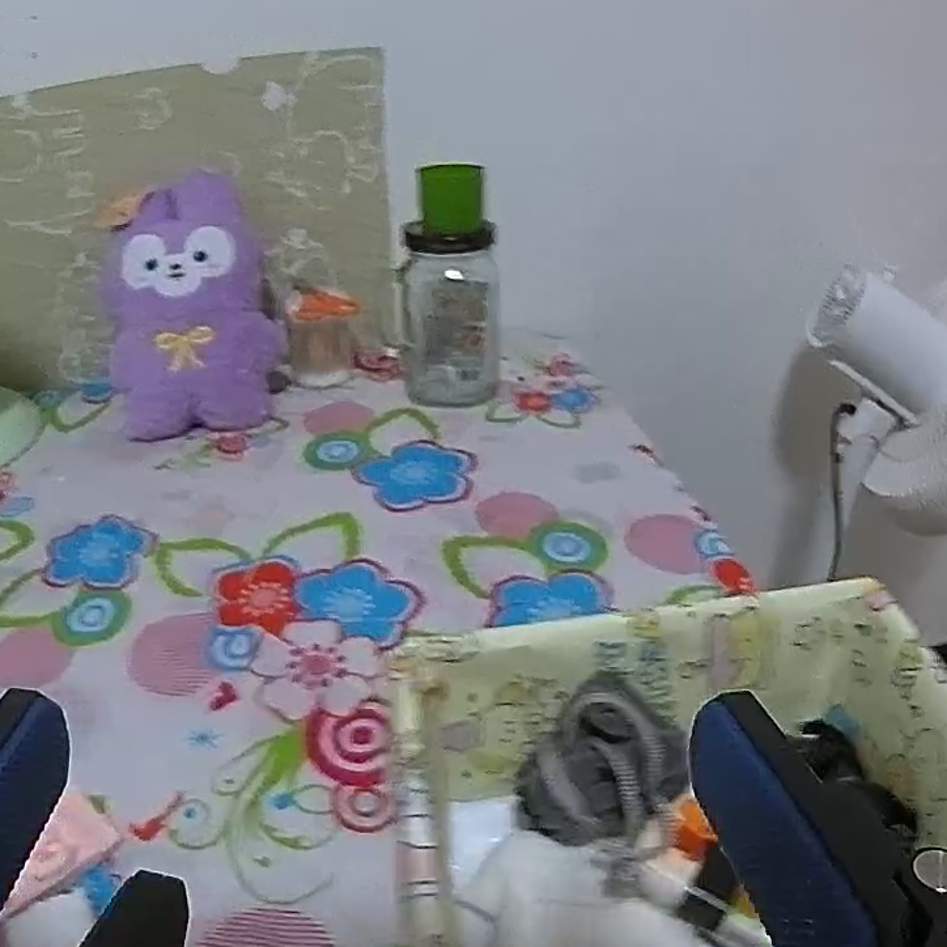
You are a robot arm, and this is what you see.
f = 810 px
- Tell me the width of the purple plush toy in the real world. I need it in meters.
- 0.124 m
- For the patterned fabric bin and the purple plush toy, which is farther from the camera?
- the purple plush toy
